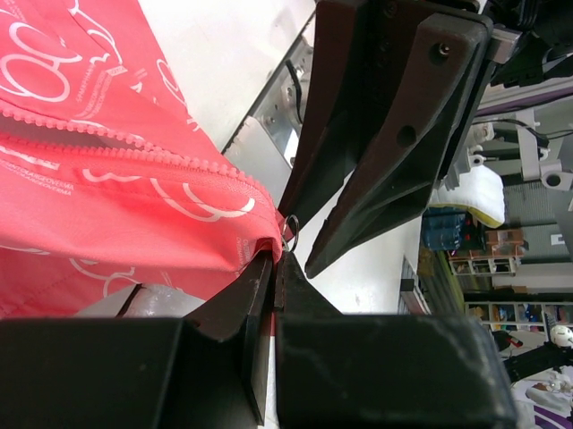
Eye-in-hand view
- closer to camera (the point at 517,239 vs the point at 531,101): point at 531,101
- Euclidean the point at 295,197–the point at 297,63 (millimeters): 332
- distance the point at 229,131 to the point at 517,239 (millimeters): 5962
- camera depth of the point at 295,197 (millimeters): 192
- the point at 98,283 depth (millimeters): 213
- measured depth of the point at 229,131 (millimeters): 346
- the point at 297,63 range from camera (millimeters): 460
